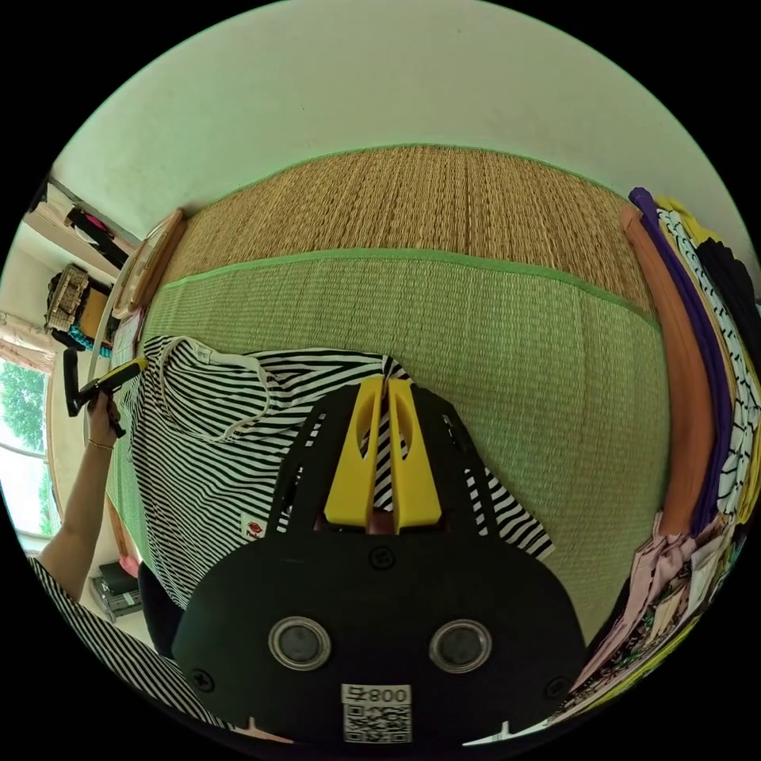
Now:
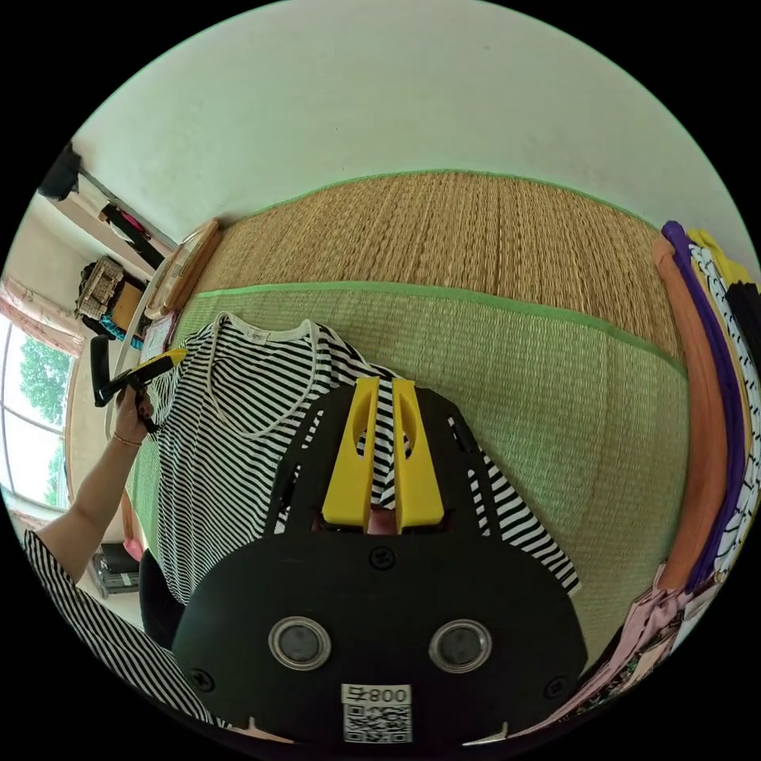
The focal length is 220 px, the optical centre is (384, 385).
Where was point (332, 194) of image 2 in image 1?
[298, 172]
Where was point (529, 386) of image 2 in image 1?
[507, 338]
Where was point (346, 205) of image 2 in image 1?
[313, 181]
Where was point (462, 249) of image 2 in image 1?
[432, 214]
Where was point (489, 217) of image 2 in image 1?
[457, 185]
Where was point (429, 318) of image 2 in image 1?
[403, 279]
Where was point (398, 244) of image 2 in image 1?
[368, 213]
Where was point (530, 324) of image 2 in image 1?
[503, 280]
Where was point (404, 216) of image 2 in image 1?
[373, 187]
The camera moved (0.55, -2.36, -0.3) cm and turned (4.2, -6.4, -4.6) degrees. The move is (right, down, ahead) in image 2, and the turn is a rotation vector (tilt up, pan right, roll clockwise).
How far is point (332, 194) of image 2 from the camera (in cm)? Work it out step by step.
Match in image 1: (298, 172)
Lens distortion: too large to triangulate
Depth: about 37.3 cm
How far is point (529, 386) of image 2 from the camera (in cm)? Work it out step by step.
Match in image 1: (507, 338)
Lens distortion: too large to triangulate
Depth: about 18.9 cm
